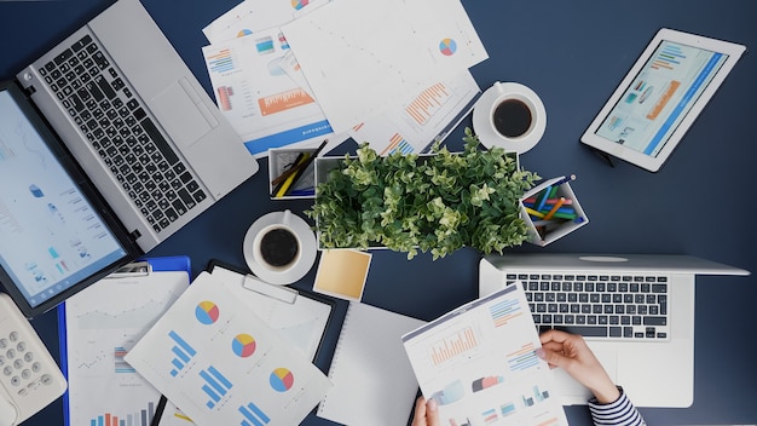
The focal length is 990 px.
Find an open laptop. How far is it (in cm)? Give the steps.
Location: (619, 352)
Opposite edges: (484, 258), (692, 352)
Size in pixels = sqrt((692 - 484)^2 + (352 - 258)^2) = 228 px
True size: about 37.0 cm
Depth = focal length * true size / size in pixels = 990 * 37.0 / 228 = 160.7 cm
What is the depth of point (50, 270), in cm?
159.0
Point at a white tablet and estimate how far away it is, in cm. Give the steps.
Location: (662, 97)
Opposite edges: (607, 153), (716, 40)
Size in pixels = sqrt((716 - 607)^2 + (153 - 40)^2) = 157 px
True size: about 25.0 cm
Depth = focal length * true size / size in pixels = 990 * 25.0 / 157 = 157.6 cm
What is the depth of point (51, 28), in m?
1.638
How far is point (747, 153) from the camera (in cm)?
165.2
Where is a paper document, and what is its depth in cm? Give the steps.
Location: (263, 93)
Opposite edges: (223, 41), (307, 145)
Size in pixels = sqrt((307 - 223)^2 + (145 - 41)^2) = 134 px
True size: about 22.3 cm
Depth = focal length * true size / size in pixels = 990 * 22.3 / 134 = 164.8 cm
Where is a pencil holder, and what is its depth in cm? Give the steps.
Location: (552, 211)
Opposite edges: (531, 242), (575, 177)
Size in pixels = sqrt((575 - 531)^2 + (242 - 177)^2) = 78 px
True size: about 12.4 cm
Depth = focal length * true size / size in pixels = 990 * 12.4 / 78 = 157.4 cm
